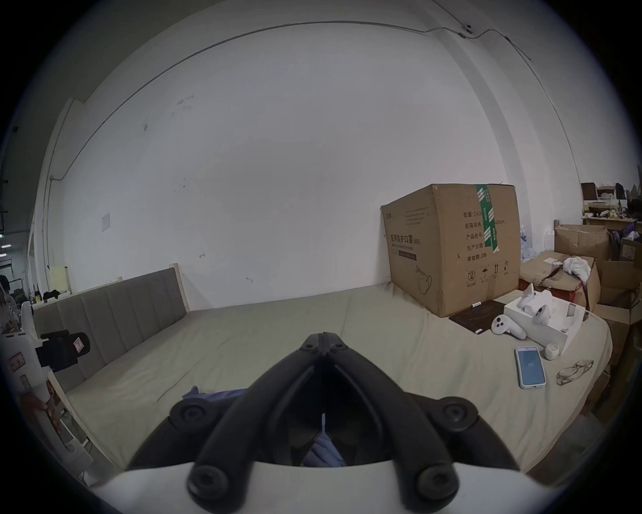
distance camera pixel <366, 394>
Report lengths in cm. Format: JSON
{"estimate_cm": 5.7}
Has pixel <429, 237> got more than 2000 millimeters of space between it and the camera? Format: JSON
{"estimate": false}
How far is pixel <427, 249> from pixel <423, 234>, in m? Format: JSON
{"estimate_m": 0.063}
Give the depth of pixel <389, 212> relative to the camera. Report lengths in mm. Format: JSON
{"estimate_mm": 1048}
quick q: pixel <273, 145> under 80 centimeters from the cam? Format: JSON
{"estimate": false}
